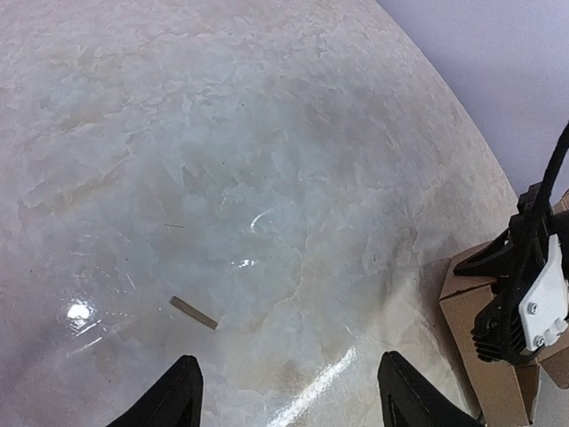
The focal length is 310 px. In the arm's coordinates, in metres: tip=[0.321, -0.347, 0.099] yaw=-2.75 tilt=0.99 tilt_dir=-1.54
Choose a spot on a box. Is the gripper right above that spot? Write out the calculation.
Box: at (507, 389)
Where the gripper would land: (216, 362)
Gap right in the picture ~ 0.238 m
Gap up in the picture ~ -0.053 m
Picture right, in the arm's axes = (cos(yaw), sin(yaw)) = (cos(-2.75), sin(-2.75)) = (-0.924, -0.382)
Picture up, in the arm's axes = (-sin(yaw), cos(yaw)) = (0.382, -0.924)
Move = gap right * picture right + gap up * picture up = 0.238 * (-0.924, -0.382) + (-0.053) * (0.382, -0.924) = (-0.240, -0.042) m
Target = tip + move = (0.321, -0.347) + (-0.240, -0.042) = (0.081, -0.389) m
Distance to move = sqrt((-0.240)**2 + (-0.042)**2) = 0.244 m
Lined up (within 0.02 m)? 0.244 >= 0.02, so no
